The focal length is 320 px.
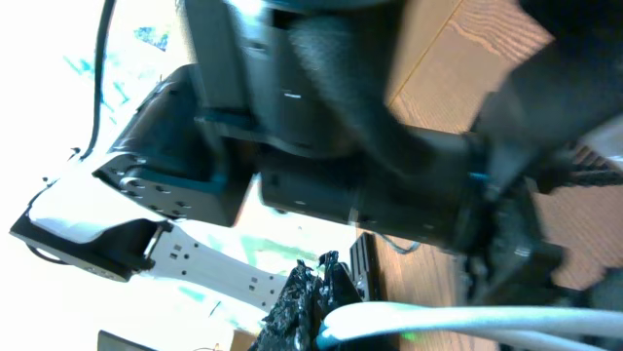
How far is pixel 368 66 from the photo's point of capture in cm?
9.0

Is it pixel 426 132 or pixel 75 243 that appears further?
pixel 75 243

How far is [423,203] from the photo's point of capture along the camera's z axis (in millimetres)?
136

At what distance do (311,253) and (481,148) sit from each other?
3.811 feet

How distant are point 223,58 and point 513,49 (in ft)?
1.730

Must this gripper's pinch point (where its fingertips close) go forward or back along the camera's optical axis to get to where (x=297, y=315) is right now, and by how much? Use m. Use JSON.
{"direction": "back", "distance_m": 0.027}

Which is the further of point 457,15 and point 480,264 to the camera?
point 457,15

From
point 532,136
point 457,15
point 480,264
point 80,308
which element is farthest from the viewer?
point 80,308

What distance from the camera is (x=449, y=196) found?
5.23 inches

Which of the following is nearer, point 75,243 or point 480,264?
point 480,264

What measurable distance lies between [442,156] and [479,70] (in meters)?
0.494

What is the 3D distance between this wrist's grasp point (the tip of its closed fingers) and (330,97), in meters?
0.058

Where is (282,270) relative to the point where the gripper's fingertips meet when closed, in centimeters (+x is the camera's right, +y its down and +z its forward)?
(-10.9, 37.5, 124.5)

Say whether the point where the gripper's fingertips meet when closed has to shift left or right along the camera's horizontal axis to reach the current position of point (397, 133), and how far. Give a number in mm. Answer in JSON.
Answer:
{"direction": "right", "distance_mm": 32}

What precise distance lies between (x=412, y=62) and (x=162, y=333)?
1.511m

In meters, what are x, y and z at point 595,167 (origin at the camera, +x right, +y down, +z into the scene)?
(0.164, -0.004, 0.179)

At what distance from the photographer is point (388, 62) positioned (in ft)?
0.312

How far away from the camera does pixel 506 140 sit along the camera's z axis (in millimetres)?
122

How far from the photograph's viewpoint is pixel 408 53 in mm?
795

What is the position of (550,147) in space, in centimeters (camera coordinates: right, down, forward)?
(7.8, -0.8, 10.1)

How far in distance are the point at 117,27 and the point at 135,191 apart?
0.872 metres

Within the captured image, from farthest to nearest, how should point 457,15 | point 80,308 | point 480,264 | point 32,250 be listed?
point 80,308 > point 457,15 > point 32,250 > point 480,264

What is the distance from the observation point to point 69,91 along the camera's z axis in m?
0.923

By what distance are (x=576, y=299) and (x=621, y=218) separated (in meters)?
0.220

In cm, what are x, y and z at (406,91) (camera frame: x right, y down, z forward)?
(25.0, -21.1, 80.7)

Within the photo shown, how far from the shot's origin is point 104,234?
12.40 inches

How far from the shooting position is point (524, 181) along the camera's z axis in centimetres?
12.0
